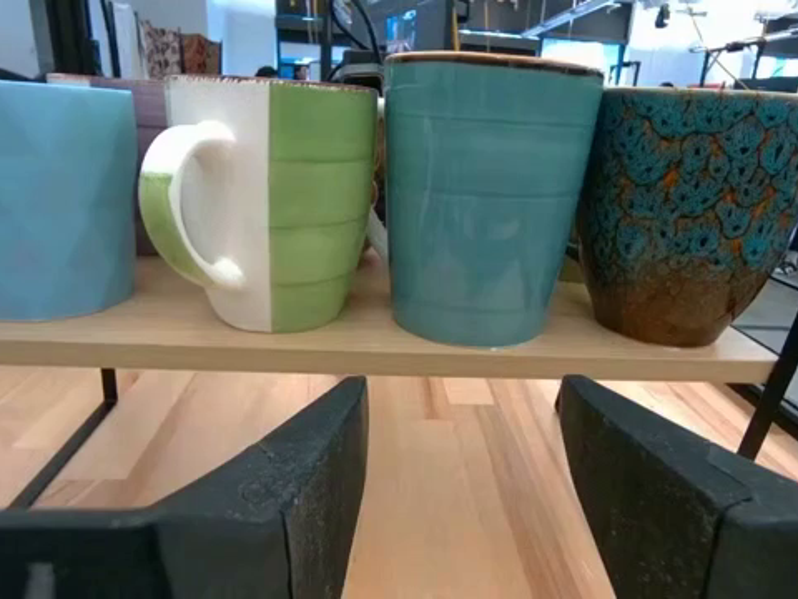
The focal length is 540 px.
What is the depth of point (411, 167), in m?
0.223
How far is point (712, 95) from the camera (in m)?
0.199
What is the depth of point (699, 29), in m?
4.003
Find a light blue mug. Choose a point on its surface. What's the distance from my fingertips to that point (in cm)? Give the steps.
Where the fingertips would meet: at (471, 397), depth ≈ 10.9 cm
Light blue mug: at (15, 148), depth ≈ 20.4 cm
Forward = object depth - fingertip depth = 20.4 - 10.9 = 9.5 cm
Right of the fingertips ≈ -16.5 cm
Down from the fingertips ≈ -7.8 cm
Total distance = √(forward² + right² + down²) = √(9.5² + (-16.5)² + (-7.8)²) = 20.6 cm
